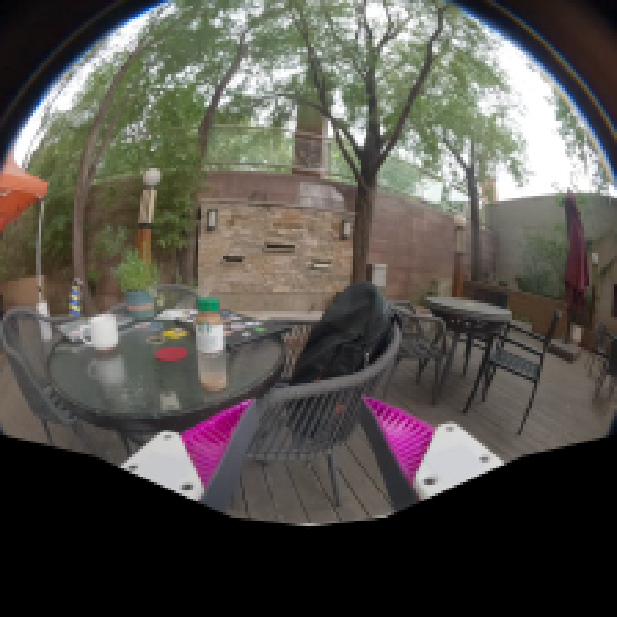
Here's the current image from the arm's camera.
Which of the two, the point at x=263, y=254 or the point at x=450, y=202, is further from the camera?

The point at x=450, y=202

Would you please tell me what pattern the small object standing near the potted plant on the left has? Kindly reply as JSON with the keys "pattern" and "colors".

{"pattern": "stripes", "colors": ["blue", "white", "yellow"]}

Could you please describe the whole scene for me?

This is an outdoor patio with a plank deck, seen through a wide, fisheye-like lens with pink gripper fingers at the bottom. A round glass-topped table holds a white mug, a bottle with a green lid, a potted plant and other small items, and a black backpack rests on a chair beside it. Behind them are walls, leafy trees, another table with chairs and a closed dark red umbrella.

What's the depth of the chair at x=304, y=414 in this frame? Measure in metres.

~0.54 m

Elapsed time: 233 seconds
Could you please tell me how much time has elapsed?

The elapsed time is 233 seconds.

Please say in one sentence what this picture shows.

The picture shows an outdoor patio with tables, chairs and trees, viewed from behind a gripper with pink fingers.

